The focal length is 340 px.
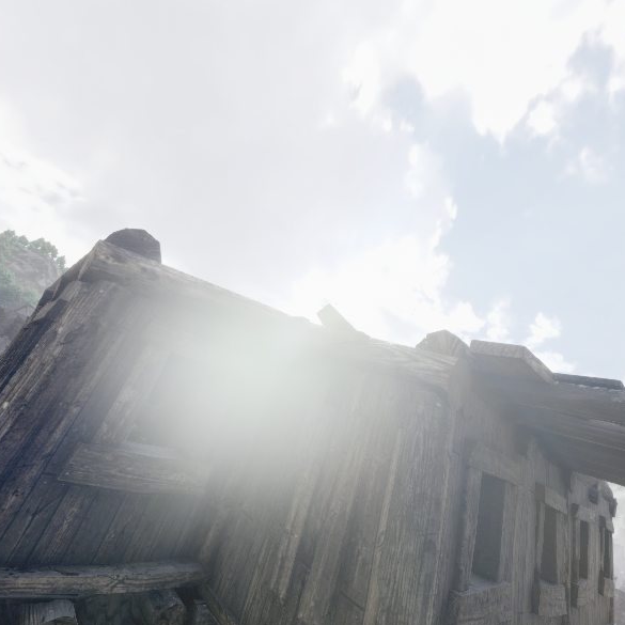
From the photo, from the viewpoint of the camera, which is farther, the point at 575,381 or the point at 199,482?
the point at 199,482

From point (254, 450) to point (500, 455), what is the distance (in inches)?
103

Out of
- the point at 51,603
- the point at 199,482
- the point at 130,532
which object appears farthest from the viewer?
the point at 199,482

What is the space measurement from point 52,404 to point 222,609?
7.65 ft

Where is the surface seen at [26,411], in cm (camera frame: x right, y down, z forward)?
(-220, 77, 261)

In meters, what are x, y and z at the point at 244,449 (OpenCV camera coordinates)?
(-0.79, 1.60, 3.92)

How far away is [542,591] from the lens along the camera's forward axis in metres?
3.88

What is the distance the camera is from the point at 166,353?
3405mm

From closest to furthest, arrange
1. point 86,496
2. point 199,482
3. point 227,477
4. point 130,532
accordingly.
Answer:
point 86,496, point 130,532, point 199,482, point 227,477

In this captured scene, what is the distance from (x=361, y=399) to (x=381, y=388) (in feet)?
0.80

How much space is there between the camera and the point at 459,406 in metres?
2.89

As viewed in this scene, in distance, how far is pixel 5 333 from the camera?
3733 centimetres

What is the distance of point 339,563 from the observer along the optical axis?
8.41ft

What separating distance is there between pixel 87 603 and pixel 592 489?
8631 millimetres

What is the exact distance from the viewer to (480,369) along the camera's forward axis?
2.94 m

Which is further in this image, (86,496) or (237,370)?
(237,370)

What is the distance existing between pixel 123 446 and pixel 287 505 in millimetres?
1667

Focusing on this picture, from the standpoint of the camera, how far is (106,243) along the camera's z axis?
3.16 m

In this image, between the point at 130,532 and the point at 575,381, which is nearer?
the point at 575,381

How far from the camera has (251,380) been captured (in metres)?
4.18

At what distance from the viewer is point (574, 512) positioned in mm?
5497

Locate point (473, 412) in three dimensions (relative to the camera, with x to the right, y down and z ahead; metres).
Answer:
(1.47, 0.92, 3.08)

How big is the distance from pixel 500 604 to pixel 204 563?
2853 mm
